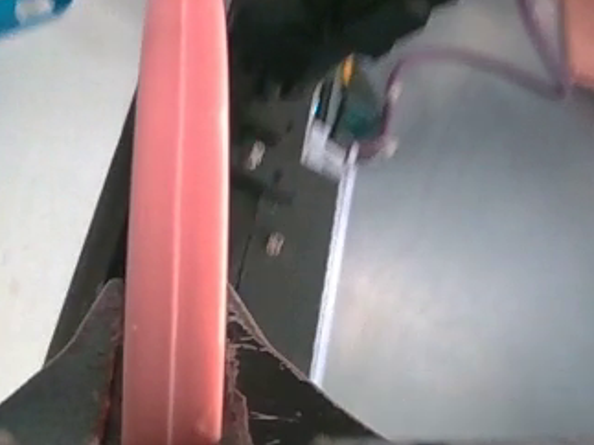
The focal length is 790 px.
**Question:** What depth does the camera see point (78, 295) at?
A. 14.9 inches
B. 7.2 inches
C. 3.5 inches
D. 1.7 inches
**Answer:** A. 14.9 inches

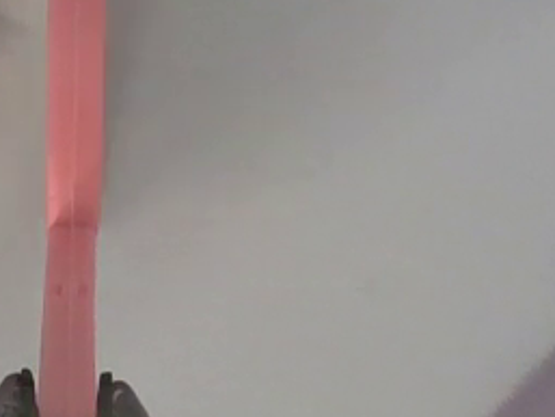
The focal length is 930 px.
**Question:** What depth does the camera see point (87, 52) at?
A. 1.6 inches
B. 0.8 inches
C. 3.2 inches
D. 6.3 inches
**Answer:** D. 6.3 inches

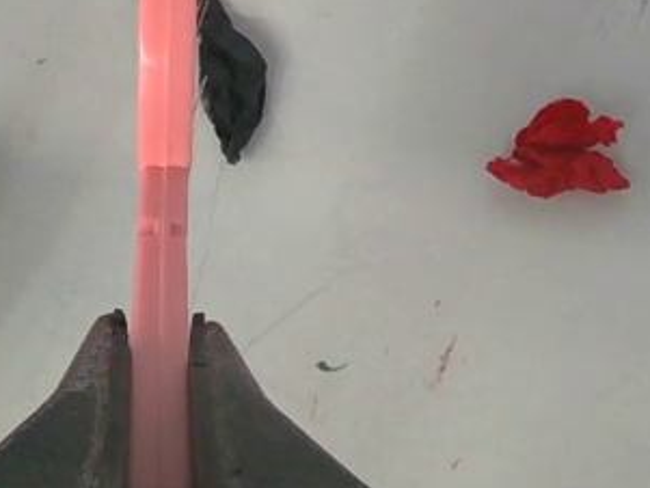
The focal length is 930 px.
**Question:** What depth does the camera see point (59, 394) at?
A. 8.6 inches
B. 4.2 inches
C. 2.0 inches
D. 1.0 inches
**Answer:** B. 4.2 inches

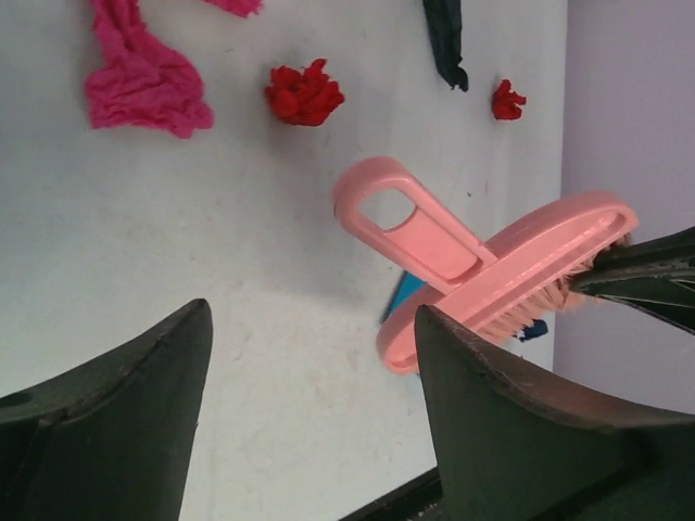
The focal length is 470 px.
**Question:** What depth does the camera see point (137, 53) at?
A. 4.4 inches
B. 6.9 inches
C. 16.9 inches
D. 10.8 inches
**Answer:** B. 6.9 inches

